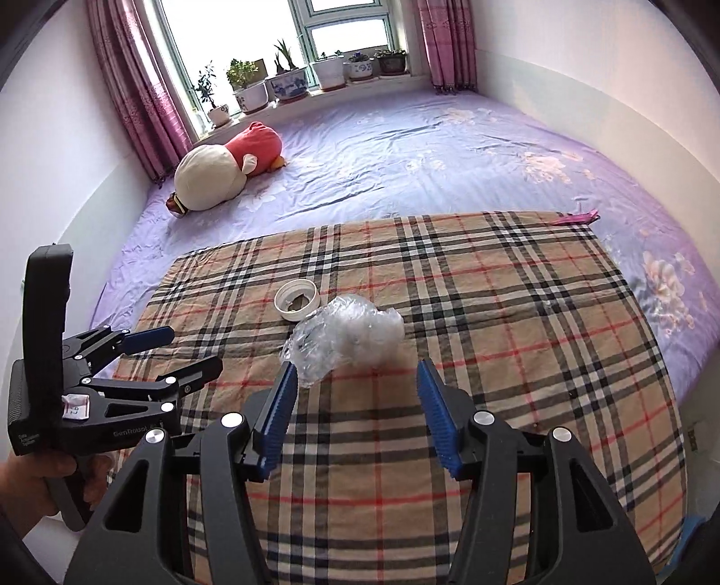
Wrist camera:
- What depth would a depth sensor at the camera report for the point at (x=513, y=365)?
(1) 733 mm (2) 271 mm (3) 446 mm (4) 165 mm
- (4) 165 mm
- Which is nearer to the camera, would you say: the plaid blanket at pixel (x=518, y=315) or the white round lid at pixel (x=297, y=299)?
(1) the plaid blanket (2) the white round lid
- (1) the plaid blanket
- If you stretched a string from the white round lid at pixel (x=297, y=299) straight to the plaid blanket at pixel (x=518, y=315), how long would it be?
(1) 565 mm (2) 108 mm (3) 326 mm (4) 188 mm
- (4) 188 mm
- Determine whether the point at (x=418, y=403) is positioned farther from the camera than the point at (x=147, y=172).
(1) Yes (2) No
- (2) No
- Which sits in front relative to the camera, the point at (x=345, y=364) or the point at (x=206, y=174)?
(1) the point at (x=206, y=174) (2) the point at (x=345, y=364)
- (2) the point at (x=345, y=364)
